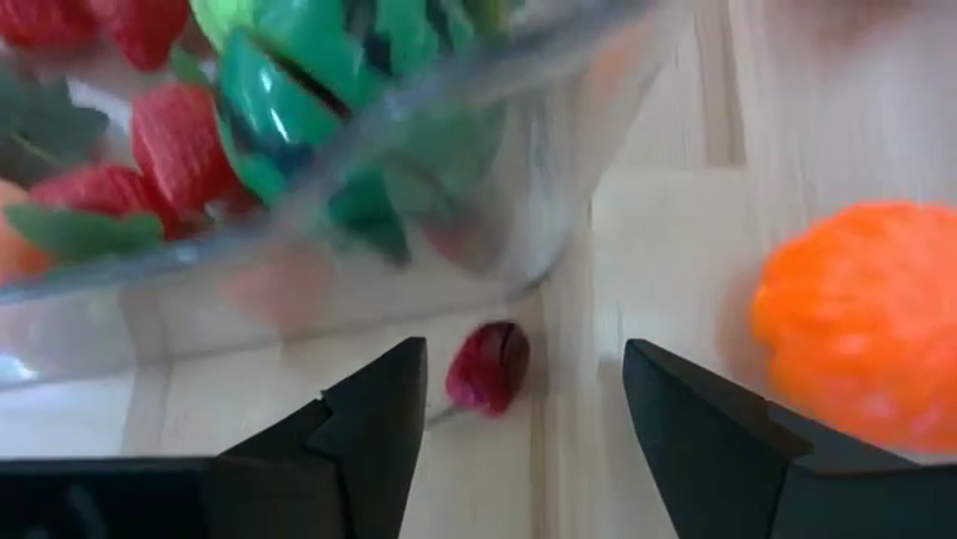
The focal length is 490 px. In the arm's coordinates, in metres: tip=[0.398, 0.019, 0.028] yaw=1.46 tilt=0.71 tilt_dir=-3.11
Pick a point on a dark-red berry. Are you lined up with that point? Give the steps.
Dark-red berry: pixel (491, 367)
Where the gripper would land if lowered straight down: (529, 368)
Gap right in the picture ≈ -0.009 m
Gap up in the picture ≈ 0.000 m
Picture right, in the arm's axes = (cos(yaw), sin(yaw)) = (cos(1.46), sin(1.46)) = (0.111, 0.994)
Picture up, in the arm's axes = (-sin(yaw), cos(yaw)) = (-0.994, 0.111)
Move = gap right × picture right + gap up × picture up = -0.009 × (0.111, 0.994) + 0.000 × (-0.994, 0.111) = (-0.001, -0.009) m
New position = tip + move = (0.398, 0.019) + (-0.001, -0.009) = (0.397, 0.010) m
Distance to move = √((-0.001)² + (-0.009)²) = 0.009 m
Lined up (within 0.02 m)? 0.009 < 0.02, so yes
